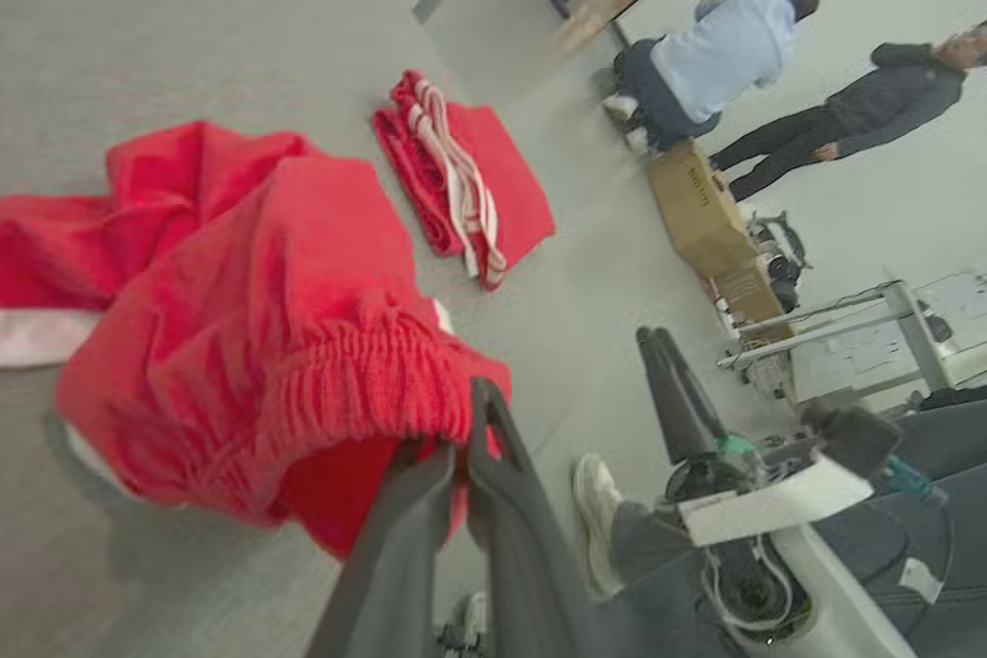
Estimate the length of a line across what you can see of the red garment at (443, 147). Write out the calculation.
Actual span ≈ 17.0 cm
Endpoints: (402, 79), (514, 263)
Apparent span = √((514 - 402)² + (263 - 79)²) = 215 px
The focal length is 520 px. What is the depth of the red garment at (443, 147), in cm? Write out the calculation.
Distance from the camera = focal length × actual span / apparent span = 520 × 17.0 / 215 = 41.1 cm
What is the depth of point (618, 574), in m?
1.05
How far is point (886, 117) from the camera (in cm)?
228.8
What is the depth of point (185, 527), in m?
0.20
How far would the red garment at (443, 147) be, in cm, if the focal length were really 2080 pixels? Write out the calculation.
Distance from the camera = focal length × actual span / apparent span = 2080 × 17.0 / 215 = 164.5 cm
